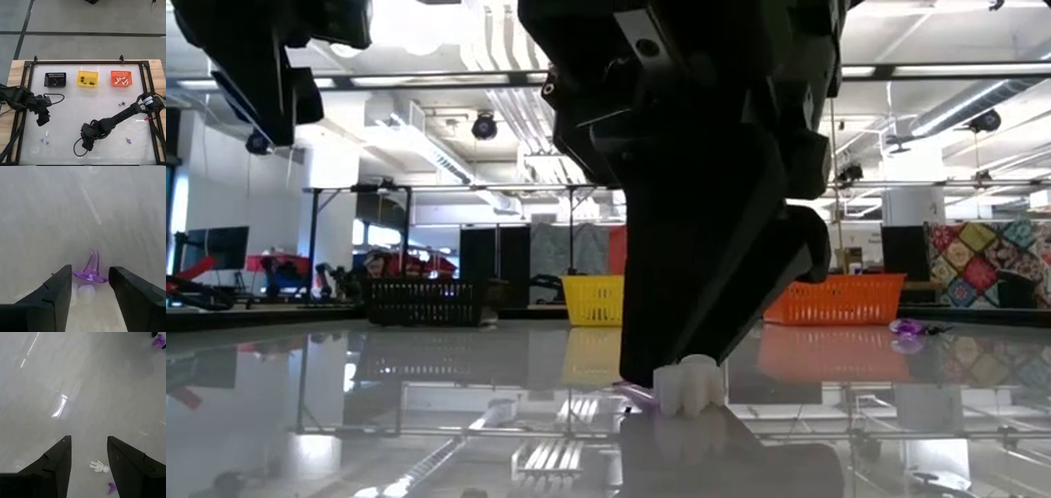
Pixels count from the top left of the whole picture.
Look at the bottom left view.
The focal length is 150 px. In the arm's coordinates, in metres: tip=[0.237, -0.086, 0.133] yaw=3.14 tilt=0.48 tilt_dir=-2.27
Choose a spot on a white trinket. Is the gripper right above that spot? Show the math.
White trinket: pixel (99, 467)
Where the gripper would land: (56, 429)
Gap right in the image ~ 0.076 m
Gap up in the image ~ -0.068 m
Image right, in the arm's axes = (cos(yaw), sin(yaw)) = (cos(3.14), sin(3.14)) = (-1.000, 0.002)
Image up, in the arm's axes = (-sin(yaw), cos(yaw)) = (-0.002, -1.000)
Move = gap right * image right + gap up * image up = 0.076 * (-1.000, 0.002) + (-0.068) * (-0.002, -1.000) = (-0.076, 0.068) m
Target = tip + move = (0.237, -0.086) + (-0.076, 0.068) = (0.161, -0.018) m
Length of the move = sqrt((-0.076)**2 + 0.068**2) = 0.102 m
Lined up (within 0.02 m)? 0.102 >= 0.02, so no
